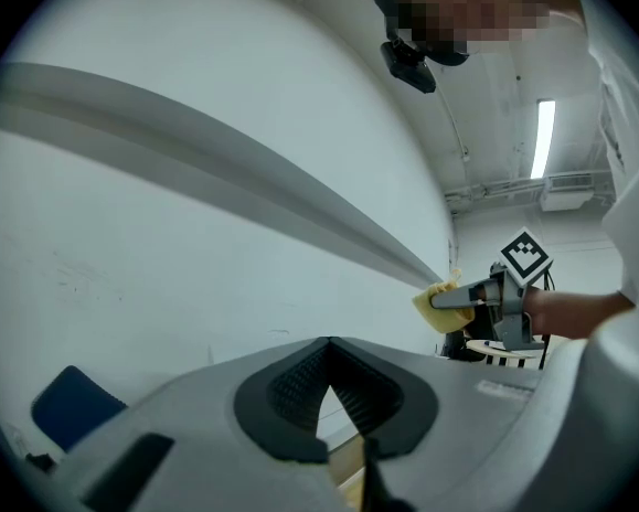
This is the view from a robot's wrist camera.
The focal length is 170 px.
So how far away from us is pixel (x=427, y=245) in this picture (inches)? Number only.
51.3
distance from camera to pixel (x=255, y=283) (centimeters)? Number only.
51.8
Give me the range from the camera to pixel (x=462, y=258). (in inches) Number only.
107.0
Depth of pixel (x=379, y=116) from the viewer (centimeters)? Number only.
92.5
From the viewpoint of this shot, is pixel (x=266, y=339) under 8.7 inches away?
no
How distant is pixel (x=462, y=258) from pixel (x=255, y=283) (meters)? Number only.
3.781
